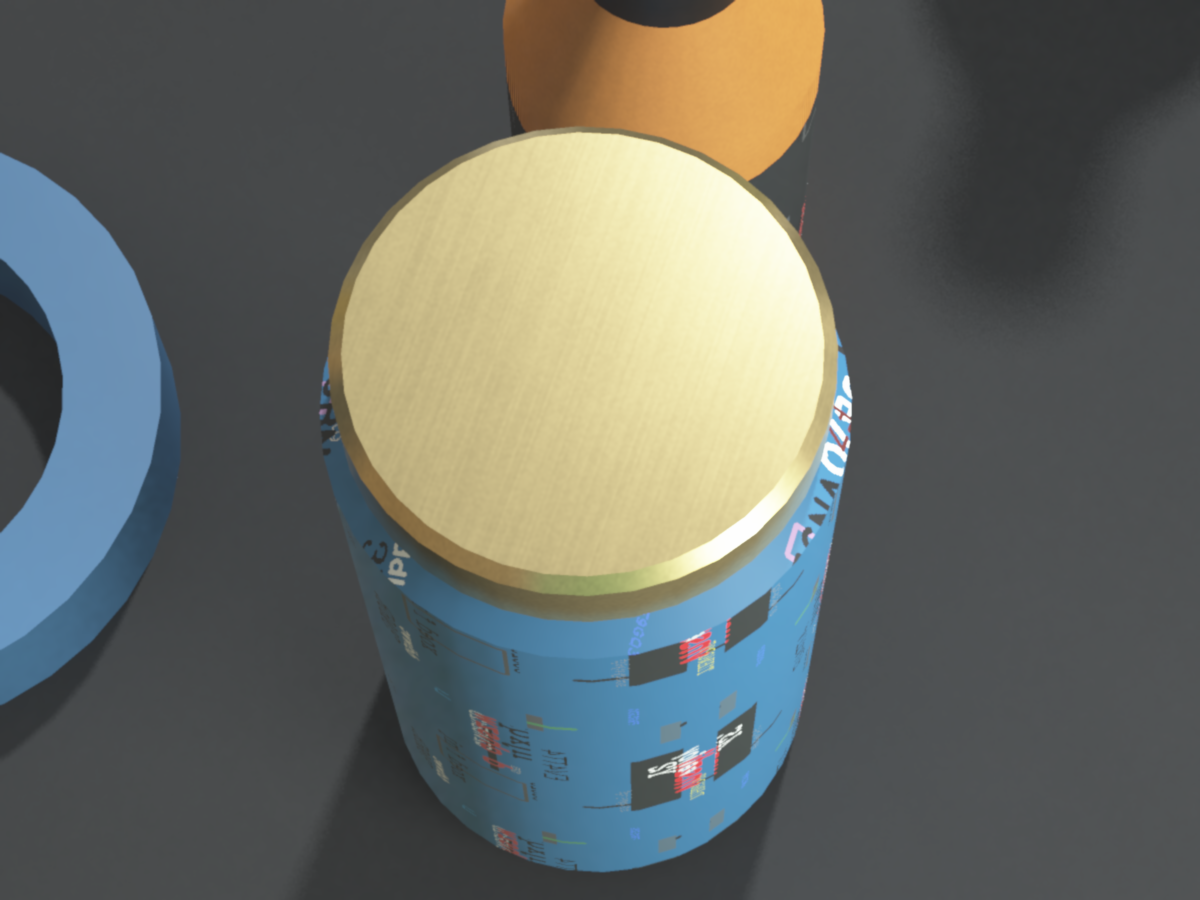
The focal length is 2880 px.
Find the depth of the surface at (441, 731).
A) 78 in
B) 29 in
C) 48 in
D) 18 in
D) 18 in
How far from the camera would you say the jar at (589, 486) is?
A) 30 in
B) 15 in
B) 15 in
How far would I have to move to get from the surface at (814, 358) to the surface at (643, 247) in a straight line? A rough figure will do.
1 in
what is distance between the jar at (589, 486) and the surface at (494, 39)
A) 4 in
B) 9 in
B) 9 in
